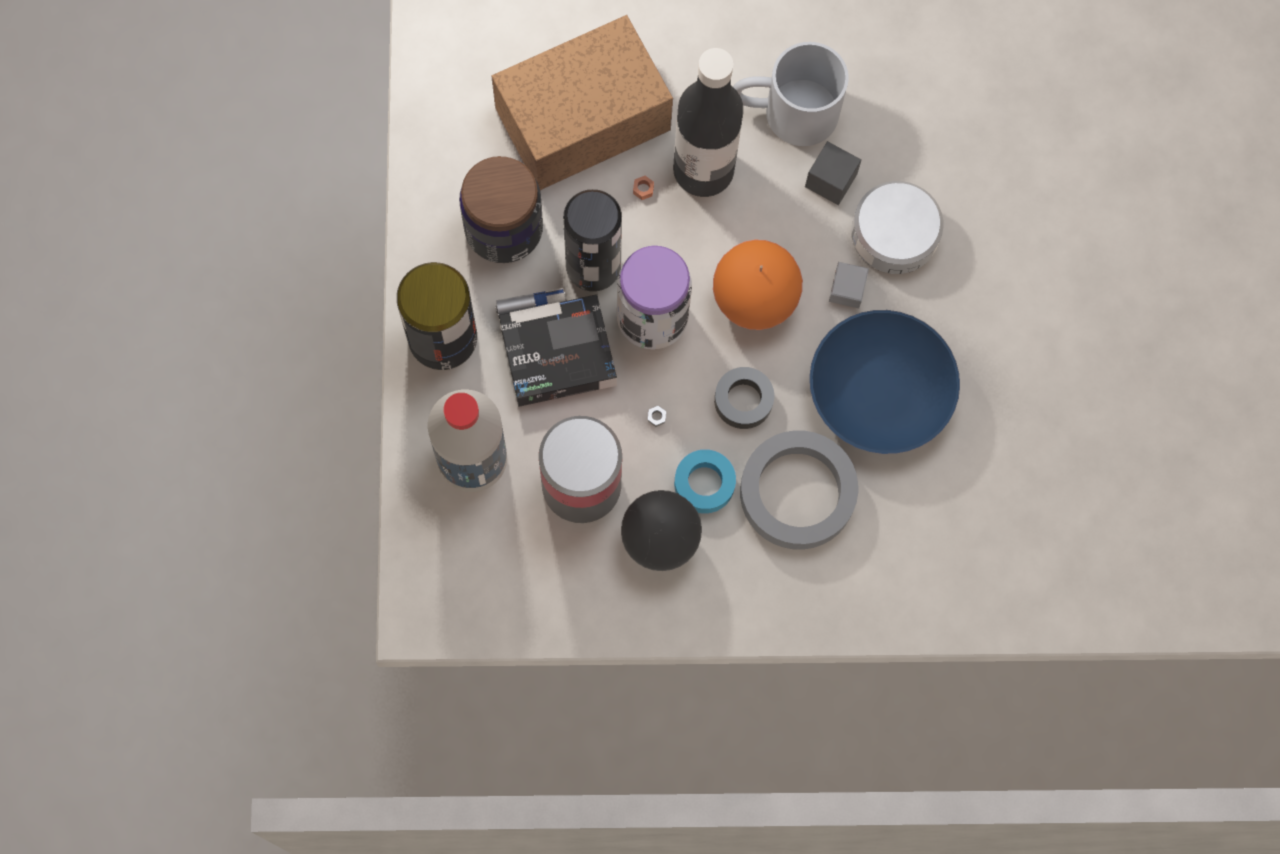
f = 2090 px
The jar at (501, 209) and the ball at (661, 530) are 0.33 m apart.
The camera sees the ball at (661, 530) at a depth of 1.86 m.
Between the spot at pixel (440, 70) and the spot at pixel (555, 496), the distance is 0.47 m.
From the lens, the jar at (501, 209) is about 1.92 m away.
